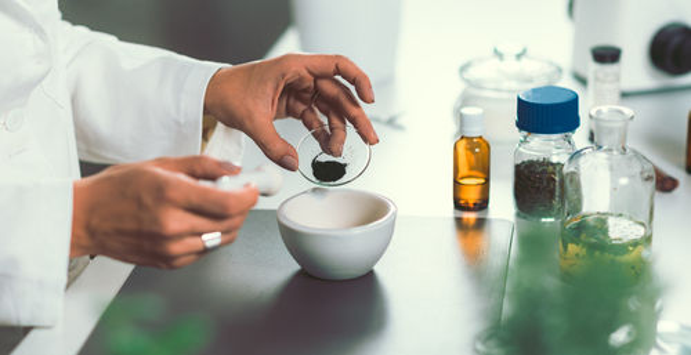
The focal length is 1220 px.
the amber glass bottle near (471,163) length ... 0.10 metres.
width of the amber glass bottle near (471,163) in scene ... 0.03 metres.
width across the white pestle ... 0.02 metres.
the white pestle near (256,177) to the blue jar lid near (547,111) dist ... 0.30 metres.
the glass jar near (607,202) long side ... 0.15 metres.
the glass jar near (607,202) depth (from camera) ... 1.08 metres.
the glass jar near (607,202) breadth ... 0.08 metres.
